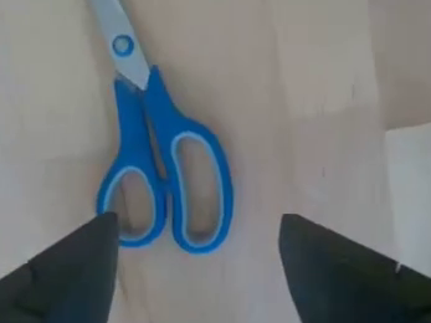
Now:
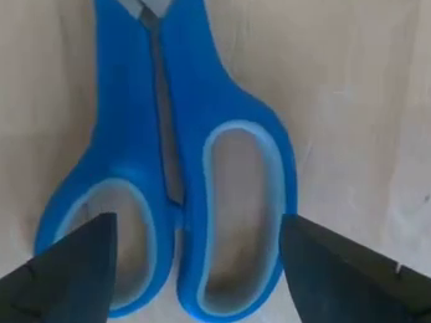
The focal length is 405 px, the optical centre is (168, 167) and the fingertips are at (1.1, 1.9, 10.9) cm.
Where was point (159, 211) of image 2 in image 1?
[155, 184]
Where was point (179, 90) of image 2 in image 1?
[155, 120]
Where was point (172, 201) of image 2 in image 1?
[161, 179]
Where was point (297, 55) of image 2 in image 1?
[219, 99]
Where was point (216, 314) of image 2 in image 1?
[197, 246]
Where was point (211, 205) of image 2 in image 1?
[181, 182]
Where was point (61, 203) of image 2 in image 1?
[106, 182]
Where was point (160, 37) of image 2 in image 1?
[144, 97]
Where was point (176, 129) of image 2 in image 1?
[156, 138]
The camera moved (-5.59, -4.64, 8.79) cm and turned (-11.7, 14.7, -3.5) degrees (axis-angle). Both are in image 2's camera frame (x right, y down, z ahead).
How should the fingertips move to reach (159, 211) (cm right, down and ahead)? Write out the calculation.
Match in image 1: (155, 184)
Lens distortion: small
With the camera's turn undone = (155, 184) rotated by (11.7, -14.7, 3.5) degrees = (48, 95)
Shift in y = 95 − 211 = -116 px
Pixels from centre = 95 − 167 = -72 px
Depth = (focal length × move down − pixels from centre × move ahead) ÷ shift = (405 × (-4.64) − (-72) × 8.79) ÷ (-116) = (-1879.2 − (-632.88)) ÷ (-116) = -1246.32 ÷ (-116) = 10.7 cm
Right of the camera = (x − centre x) × depth ÷ focal length = (159 − 168) × 10.7 ÷ 405 = -0.2 cm
Down from the camera = (y − centre y) × depth ÷ focal length = (211 − 167) × 10.7 ÷ 405 = 1.2 cm
Offset = (right, down, depth) − fingertips = (-0.2, 1.2, 10.7) − (1.1, 1.9, 10.9) = (-1.3, -0.7, -0.2) cm
Between the fingers? yes
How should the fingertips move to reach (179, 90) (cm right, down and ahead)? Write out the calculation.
Match in image 1: (155, 120)
Lens distortion: small
With the camera's turn undone = (155, 120) rotated by (11.7, -14.7, 3.5) degrees = (50, 24)
Shift in x = 50 − 179 = -129 px
Pixels from centre = 50 − 168 = -118 px
Depth = (focal length × move right − pixels from centre × move ahead) ÷ shift = (405 × (-5.59) − (-118) × 8.79) ÷ (-129) = (-2263.95 − (-1037.22)) ÷ (-129) = -1226.73 ÷ (-129) = 9.5 cm
Right of the camera = (x − centre x) × depth ÷ focal length = (179 − 168) × 9.5 ÷ 405 = 0.3 cm
Down from the camera = (y − centre y) × depth ÷ focal length = (90 − 167) × 9.5 ÷ 405 = -1.8 cm
Offset = (right, down, depth) − fingertips = (0.3, -1.8, 9.5) − (1.1, 1.9, 10.9) = (-0.8, -3.7, -1.4) cm
Between the fingers? no
